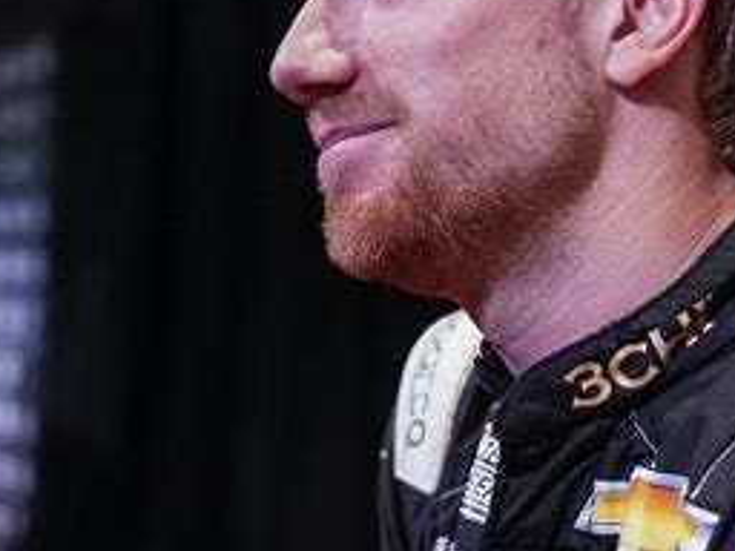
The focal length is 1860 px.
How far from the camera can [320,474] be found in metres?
4.53

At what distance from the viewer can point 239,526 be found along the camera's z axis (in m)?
5.01

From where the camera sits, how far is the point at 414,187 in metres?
1.16

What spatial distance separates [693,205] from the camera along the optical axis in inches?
45.7

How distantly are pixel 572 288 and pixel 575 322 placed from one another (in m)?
0.02

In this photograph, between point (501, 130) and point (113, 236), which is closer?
point (501, 130)

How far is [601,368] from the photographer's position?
1086mm

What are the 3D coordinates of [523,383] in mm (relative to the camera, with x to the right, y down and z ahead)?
(95, 65, 1121)

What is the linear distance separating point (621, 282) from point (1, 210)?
4.86 metres

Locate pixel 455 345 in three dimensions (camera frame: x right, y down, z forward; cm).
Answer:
(6, 5, 134)

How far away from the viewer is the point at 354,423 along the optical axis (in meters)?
4.37

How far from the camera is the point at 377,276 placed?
1.21 m

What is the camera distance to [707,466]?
100 cm

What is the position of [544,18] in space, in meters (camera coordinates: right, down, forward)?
(0.11, -0.16, 1.14)

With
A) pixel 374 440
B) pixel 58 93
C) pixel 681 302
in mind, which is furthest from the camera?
pixel 58 93

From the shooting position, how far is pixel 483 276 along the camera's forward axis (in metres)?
1.19

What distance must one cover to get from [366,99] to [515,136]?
10 cm

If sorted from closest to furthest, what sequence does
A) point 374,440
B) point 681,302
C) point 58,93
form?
point 681,302 < point 374,440 < point 58,93

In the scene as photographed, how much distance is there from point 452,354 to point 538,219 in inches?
7.9

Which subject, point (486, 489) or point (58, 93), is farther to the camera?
point (58, 93)

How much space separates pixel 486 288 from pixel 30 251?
14.4ft

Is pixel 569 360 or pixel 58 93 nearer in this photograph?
pixel 569 360

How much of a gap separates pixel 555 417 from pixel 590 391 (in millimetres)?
30
